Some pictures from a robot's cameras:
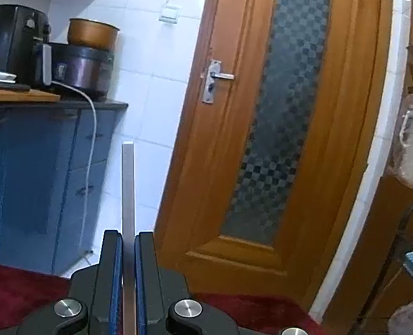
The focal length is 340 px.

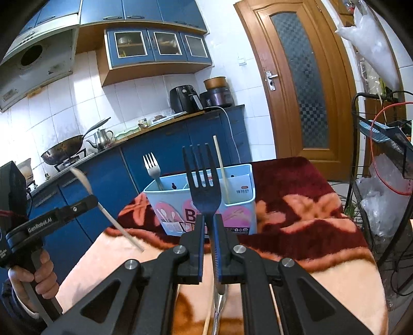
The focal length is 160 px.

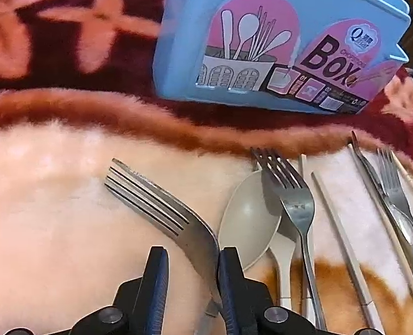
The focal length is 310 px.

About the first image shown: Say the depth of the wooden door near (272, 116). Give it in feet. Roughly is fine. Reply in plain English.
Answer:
About 5ft.
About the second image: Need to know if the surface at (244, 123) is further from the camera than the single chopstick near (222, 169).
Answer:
Yes
